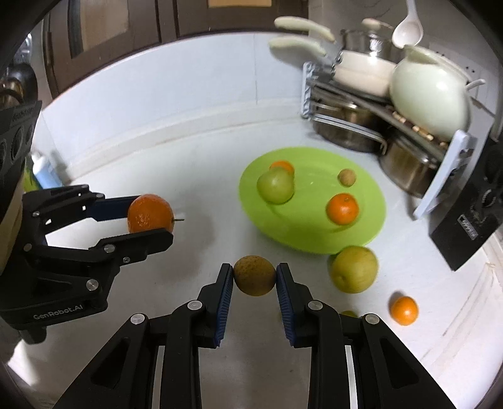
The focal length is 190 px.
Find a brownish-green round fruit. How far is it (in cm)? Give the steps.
Position in the image: (254, 273)
Endpoints: (254, 255), (254, 296)
Size in pixels = 296 − 255 = 41 px
True size ≈ 2.6 cm
Distance = focal length × true size ÷ size in pixels = 190 × 2.6 ÷ 41 = 12.0 cm
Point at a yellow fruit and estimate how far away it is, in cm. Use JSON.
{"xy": [353, 271], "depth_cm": 16.1}
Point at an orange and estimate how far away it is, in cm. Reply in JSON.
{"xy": [343, 210], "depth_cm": 22.1}
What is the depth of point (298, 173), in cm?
31.8
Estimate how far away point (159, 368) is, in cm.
13.5
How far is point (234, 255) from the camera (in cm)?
22.5
